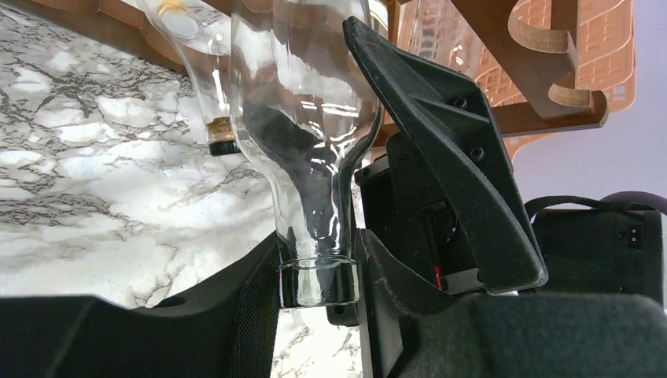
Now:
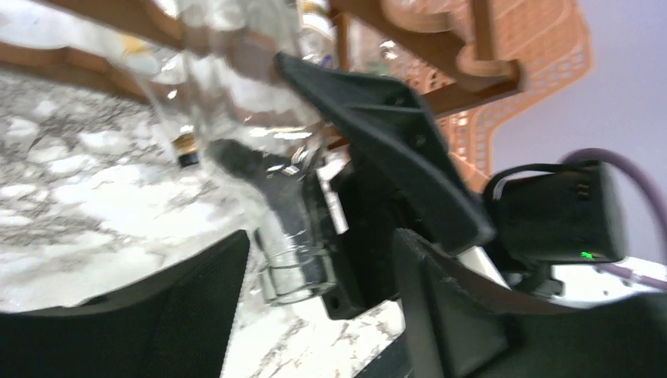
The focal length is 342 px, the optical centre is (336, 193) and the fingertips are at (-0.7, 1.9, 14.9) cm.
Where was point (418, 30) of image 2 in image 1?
[528, 46]
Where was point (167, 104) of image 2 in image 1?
[203, 75]
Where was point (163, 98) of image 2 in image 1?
[199, 67]
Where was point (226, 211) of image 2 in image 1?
[247, 205]
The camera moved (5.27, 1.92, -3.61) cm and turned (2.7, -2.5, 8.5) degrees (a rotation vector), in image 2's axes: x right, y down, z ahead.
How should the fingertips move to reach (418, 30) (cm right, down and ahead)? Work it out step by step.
In image 1: (528, 46)
Lens distortion: small
With the camera's turn undone = (528, 46) rotated by (-2.7, 2.5, -8.5) degrees = (521, 34)
Shift in x = 521 - 418 = 103 px
Pixels from centre = 521 - 336 = 185 px
Depth = (focal length * move right - pixels from centre * move ahead) / shift = (342 * 5.27 - 185 * (-3.61)) / 103 = (1802.34 - (-667.85)) / 103 = 2470.19 / 103 = 24.0 cm
Right of the camera = (x - centre x) * depth / focal length = (418 - 336) * 24.0 / 342 = 5.8 cm
Down from the camera = (y - centre y) * depth / focal length = (30 - 193) * 24.0 / 342 = -11.4 cm
From the fingertips = (right, down, depth) - fingertips = (5.8, -11.4, 24.0) - (-0.7, 1.9, 14.9) = (6.5, -13.3, 9.1) cm
Is that point where the fingertips would close? no
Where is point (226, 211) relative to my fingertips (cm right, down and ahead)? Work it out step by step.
In image 1: (247, 205)
Lens distortion: small
With the camera's turn undone = (247, 205) rotated by (-2.7, 2.5, -8.5) degrees = (266, 233)
Shift in x = 266 - 226 = 40 px
Pixels from centre = 266 - 336 = -70 px
Depth = (focal length * move right - pixels from centre * move ahead) / shift = (342 * 5.27 - (-70) * (-3.61)) / 40 = (1802.34 - 252.7) / 40 = 1549.64 / 40 = 38.7 cm
Right of the camera = (x - centre x) * depth / focal length = (226 - 336) * 38.7 / 342 = -12.4 cm
Down from the camera = (y - centre y) * depth / focal length = (211 - 193) * 38.7 / 342 = 2.0 cm
From the fingertips = (right, down, depth) - fingertips = (-12.4, 2.0, 38.7) - (-0.7, 1.9, 14.9) = (-11.7, 0.1, 23.8) cm
Is that point where the fingertips would close? no
